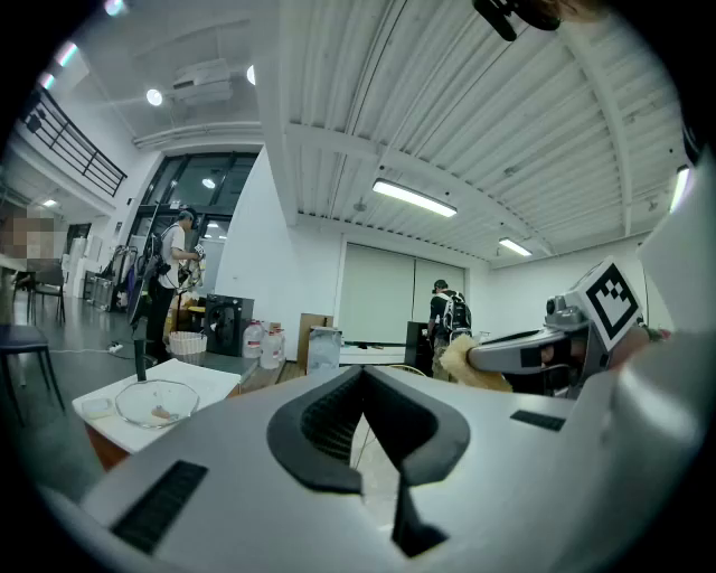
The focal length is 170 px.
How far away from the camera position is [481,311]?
4.076m

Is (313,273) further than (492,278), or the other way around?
(492,278)

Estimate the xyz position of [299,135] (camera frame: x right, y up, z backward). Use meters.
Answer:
(-0.571, 1.453, -1.265)

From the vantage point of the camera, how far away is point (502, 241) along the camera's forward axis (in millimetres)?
2438

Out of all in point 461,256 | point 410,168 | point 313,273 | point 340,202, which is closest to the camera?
point 410,168

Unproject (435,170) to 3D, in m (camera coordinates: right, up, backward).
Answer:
(0.907, 1.343, -1.643)

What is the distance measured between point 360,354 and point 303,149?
3.295 m

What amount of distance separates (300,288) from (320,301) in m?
0.446

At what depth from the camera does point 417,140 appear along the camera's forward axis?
4.556ft

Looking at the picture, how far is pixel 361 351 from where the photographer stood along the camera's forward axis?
10.185ft

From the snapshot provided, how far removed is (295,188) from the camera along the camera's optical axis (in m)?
2.274

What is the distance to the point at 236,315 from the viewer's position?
197.8 cm

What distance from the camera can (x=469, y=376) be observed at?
15.7cm

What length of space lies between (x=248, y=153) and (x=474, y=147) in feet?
15.510

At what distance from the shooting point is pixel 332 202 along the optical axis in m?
2.627

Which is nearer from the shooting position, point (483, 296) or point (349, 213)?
point (349, 213)

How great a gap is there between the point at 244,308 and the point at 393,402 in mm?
2602

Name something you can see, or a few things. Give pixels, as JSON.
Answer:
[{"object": "lid", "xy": [158, 402]}]
